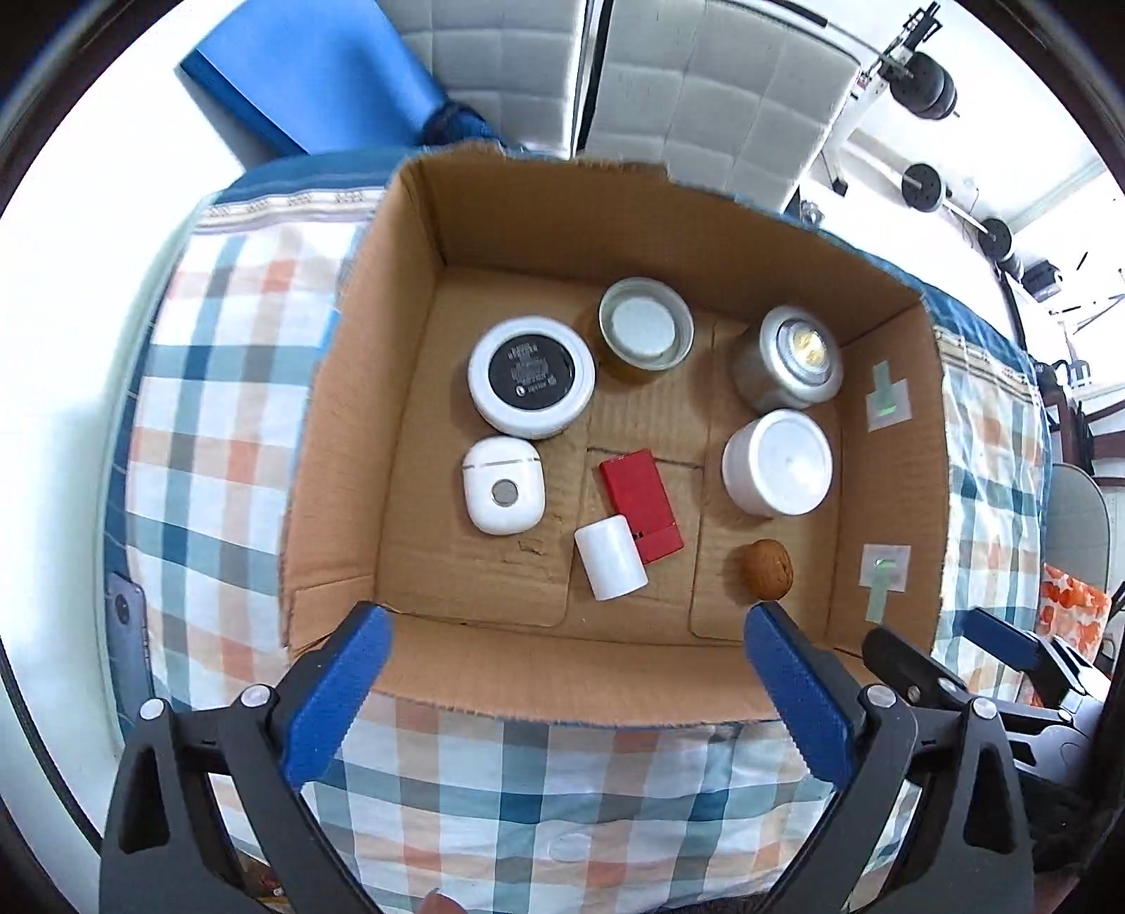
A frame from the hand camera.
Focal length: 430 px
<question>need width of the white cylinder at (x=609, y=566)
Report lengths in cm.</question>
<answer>3.0 cm</answer>
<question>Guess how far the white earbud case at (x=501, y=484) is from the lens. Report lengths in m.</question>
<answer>0.229 m</answer>
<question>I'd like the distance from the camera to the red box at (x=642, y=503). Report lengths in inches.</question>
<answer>10.1 in</answer>
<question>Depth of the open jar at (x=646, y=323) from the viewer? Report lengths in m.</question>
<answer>0.252 m</answer>
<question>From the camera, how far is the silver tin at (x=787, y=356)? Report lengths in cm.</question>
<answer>22.3 cm</answer>
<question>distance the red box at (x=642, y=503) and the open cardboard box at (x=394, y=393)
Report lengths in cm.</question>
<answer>15.9 cm</answer>
